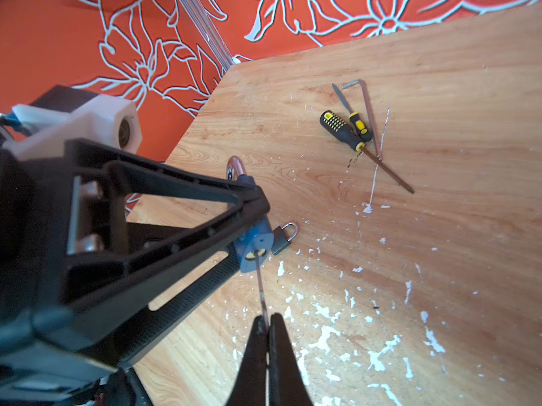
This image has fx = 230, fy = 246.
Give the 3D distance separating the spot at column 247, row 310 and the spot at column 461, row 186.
0.302 meters

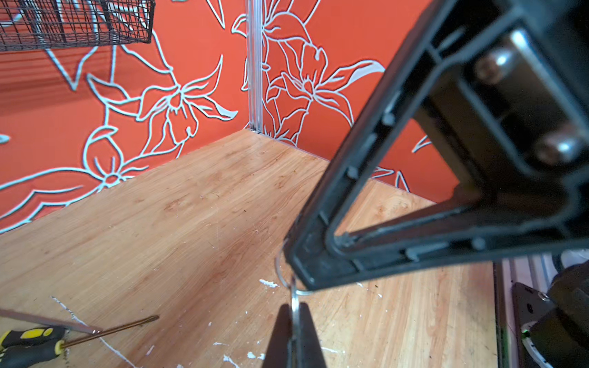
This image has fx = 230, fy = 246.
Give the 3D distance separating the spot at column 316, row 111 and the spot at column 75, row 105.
0.556 meters

